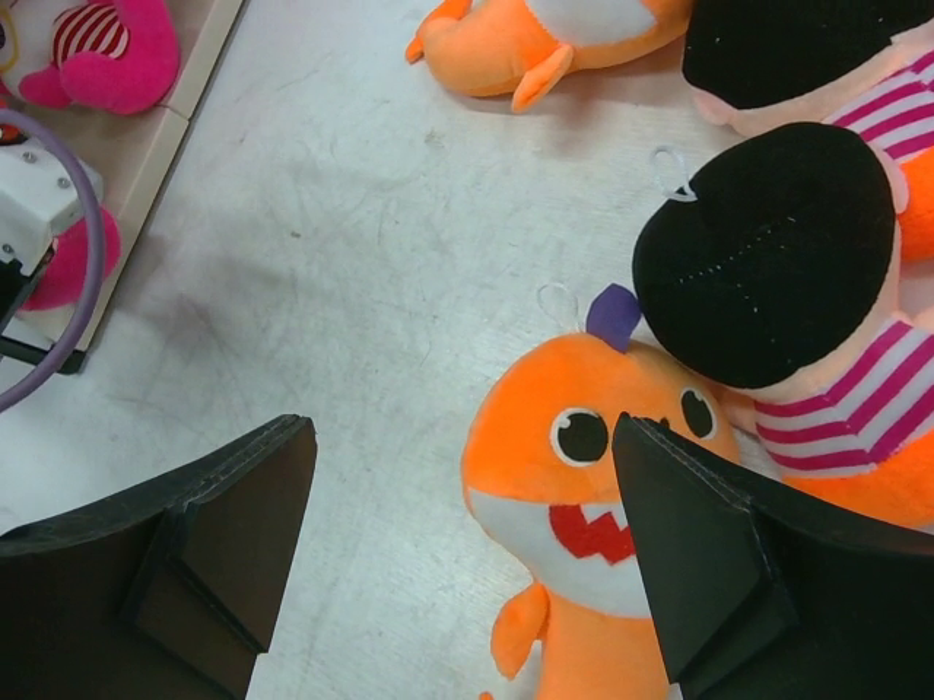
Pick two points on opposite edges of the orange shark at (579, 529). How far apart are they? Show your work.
True span ≈ 15.2 cm
Opposite edges: (543, 656), (633, 341)
Apparent span = √((633 − 543)² + (656 − 341)²) = 328 px
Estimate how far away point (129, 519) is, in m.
0.077
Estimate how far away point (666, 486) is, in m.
0.112
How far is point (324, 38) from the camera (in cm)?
48.5
